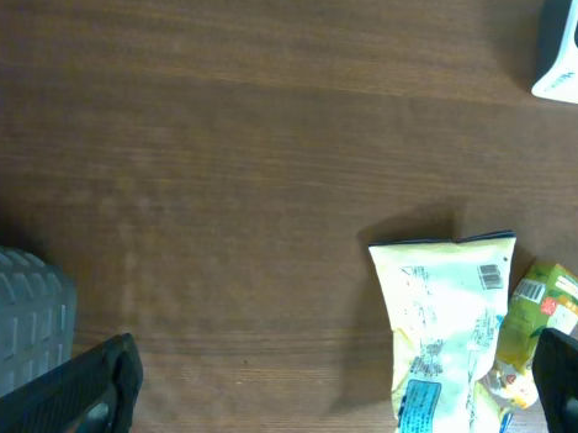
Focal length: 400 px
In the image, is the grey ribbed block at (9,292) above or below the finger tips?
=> Above.
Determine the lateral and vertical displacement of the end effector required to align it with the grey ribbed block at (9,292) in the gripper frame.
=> Left 22.6 cm / down 9.6 cm.
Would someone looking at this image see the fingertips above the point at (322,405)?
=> Yes.
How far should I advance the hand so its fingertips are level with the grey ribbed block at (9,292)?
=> 14.7 cm.
